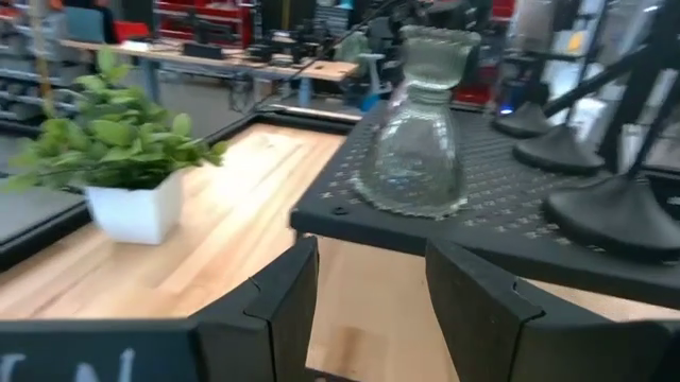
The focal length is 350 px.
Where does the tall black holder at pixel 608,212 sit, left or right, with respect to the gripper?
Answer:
right
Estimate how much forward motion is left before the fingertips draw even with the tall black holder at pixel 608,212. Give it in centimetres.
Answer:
7 cm
